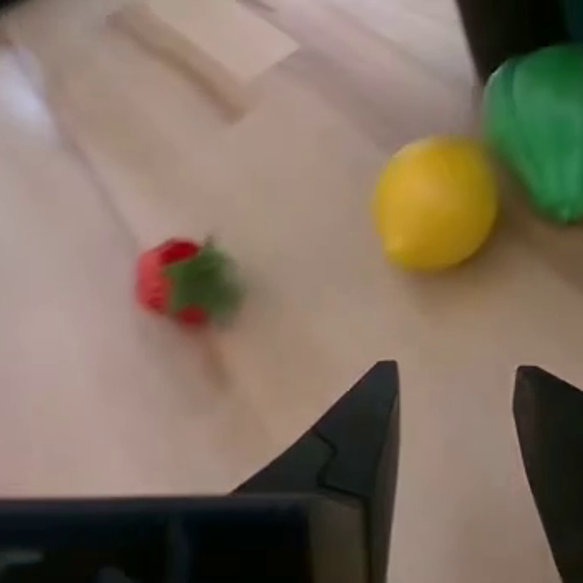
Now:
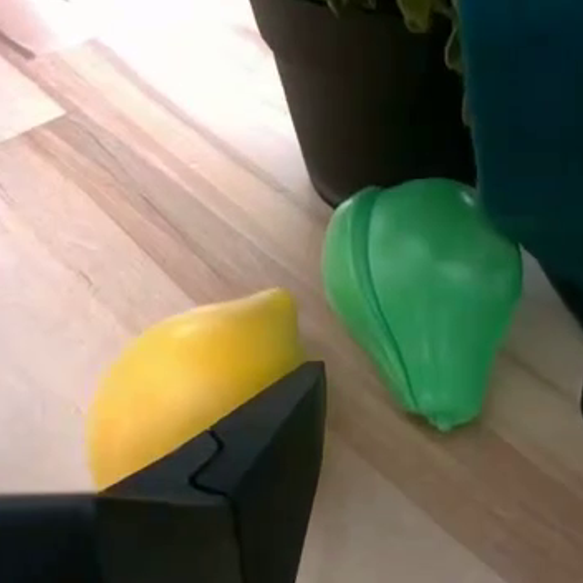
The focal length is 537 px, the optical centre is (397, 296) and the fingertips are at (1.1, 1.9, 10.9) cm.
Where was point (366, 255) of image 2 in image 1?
[513, 100]
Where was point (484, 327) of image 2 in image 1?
out of view
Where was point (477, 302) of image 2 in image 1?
out of view
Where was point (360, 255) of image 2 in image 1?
[509, 100]
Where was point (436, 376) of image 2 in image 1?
[560, 176]
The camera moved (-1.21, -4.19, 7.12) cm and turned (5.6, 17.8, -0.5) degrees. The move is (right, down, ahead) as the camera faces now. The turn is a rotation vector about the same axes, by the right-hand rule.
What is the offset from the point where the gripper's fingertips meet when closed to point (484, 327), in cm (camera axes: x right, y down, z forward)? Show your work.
Match in image 1: out of view, so can't triangulate
Estimated depth ≈ 12.4 cm
Right of the camera = (x - centre x) · depth / focal length = (484 - 397) · 12.4 / 537 = 2.0 cm
Down from the camera = (y - centre y) · depth / focal length = (327 - 296) · 12.4 / 537 = 0.7 cm
Offset = (right, down, depth) - fingertips = (2.0, 0.7, 12.4) - (1.1, 1.9, 10.9) = (0.9, -1.2, 1.5) cm
Between the fingers? no
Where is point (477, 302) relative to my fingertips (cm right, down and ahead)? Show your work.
Match in image 1: out of view, so can't triangulate
Estimated depth ≈ 12.0 cm
Right of the camera = (x - centre x) · depth / focal length = (477 - 397) · 12.0 / 537 = 1.8 cm
Down from the camera = (y - centre y) · depth / focal length = (302 - 296) · 12.0 / 537 = 0.1 cm
Offset = (right, down, depth) - fingertips = (1.8, 0.1, 12.0) - (1.1, 1.9, 10.9) = (0.7, -1.8, 1.1) cm
Between the fingers? no
